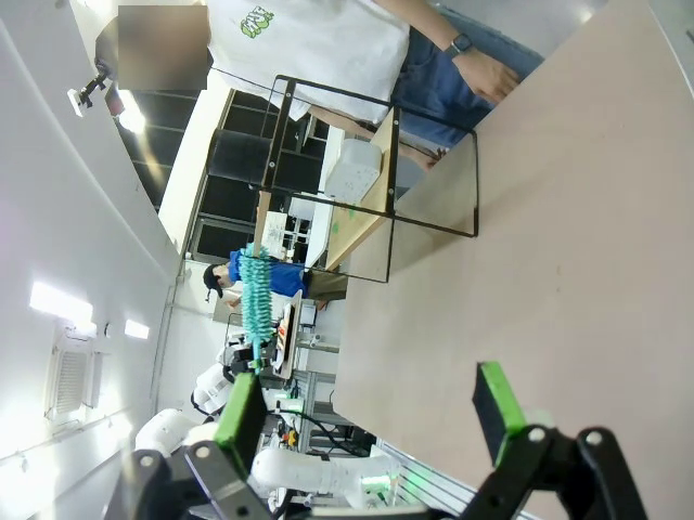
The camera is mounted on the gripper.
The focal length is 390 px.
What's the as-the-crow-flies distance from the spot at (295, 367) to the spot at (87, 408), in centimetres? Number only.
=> 202
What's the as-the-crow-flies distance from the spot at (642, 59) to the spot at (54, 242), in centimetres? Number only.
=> 290
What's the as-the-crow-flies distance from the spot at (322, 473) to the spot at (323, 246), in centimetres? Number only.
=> 131
